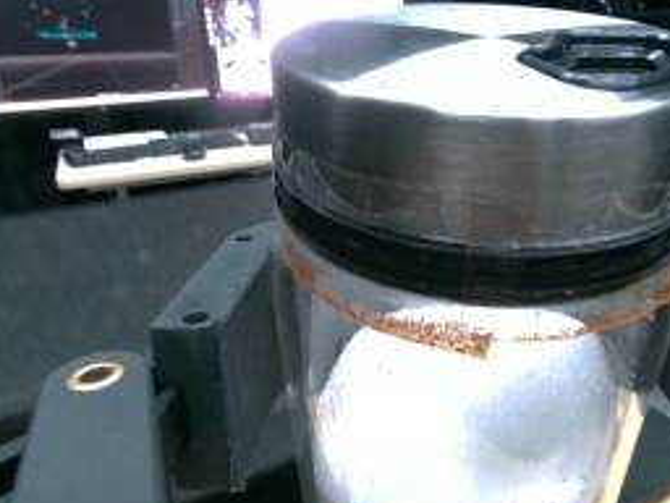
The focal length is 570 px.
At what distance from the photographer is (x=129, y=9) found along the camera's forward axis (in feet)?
5.839

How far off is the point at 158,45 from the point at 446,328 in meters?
1.978

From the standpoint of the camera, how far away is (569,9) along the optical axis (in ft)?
4.071

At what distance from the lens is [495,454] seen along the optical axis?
70 mm

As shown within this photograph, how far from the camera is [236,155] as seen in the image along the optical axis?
1.647 m

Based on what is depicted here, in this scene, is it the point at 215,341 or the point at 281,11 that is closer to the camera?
the point at 215,341

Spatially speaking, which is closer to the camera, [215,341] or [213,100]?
[215,341]

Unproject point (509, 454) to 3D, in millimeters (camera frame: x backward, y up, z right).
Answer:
(-69, -25, 22)

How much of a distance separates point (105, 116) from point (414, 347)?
6.538ft

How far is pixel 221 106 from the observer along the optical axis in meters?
2.032

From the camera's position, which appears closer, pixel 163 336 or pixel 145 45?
pixel 163 336

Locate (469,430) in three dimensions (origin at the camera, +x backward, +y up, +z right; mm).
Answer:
(-69, -22, 17)

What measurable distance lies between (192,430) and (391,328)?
0.030 metres

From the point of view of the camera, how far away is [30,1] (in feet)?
5.427

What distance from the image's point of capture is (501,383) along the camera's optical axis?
0.065 meters

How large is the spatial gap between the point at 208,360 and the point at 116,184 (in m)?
1.497

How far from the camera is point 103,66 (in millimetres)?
1781

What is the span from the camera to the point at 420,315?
0.064 metres

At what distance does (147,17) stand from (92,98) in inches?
11.93

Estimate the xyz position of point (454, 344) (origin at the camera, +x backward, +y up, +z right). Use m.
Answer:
(-0.064, -0.011, 0.014)

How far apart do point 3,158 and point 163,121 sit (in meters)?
0.481
